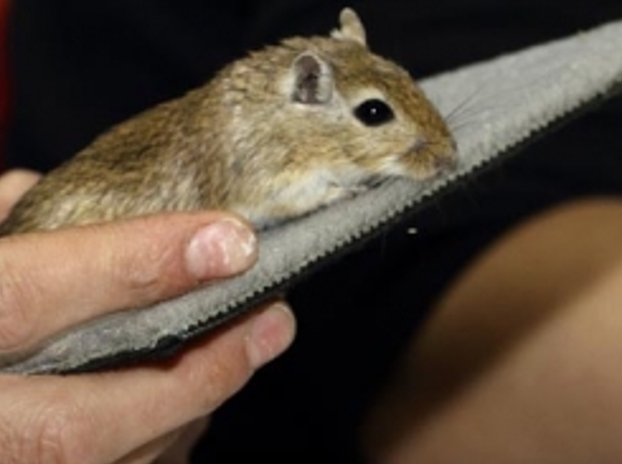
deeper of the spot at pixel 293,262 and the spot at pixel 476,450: spot at pixel 476,450
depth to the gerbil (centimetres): 60.4
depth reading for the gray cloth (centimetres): 55.7
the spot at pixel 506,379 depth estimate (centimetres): 82.1
